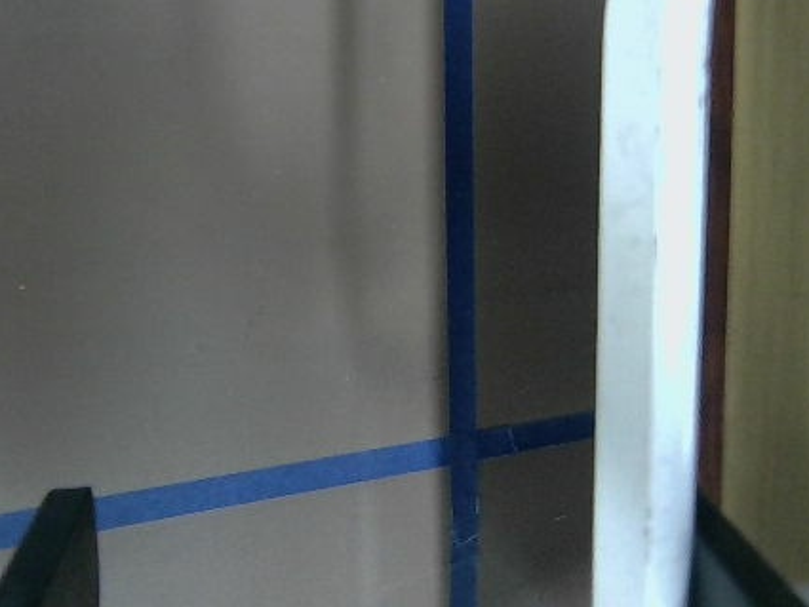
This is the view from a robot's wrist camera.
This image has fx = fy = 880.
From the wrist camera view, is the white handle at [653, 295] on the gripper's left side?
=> nope
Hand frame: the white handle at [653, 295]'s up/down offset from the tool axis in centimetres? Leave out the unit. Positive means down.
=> -5
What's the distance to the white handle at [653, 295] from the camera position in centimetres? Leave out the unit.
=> 12
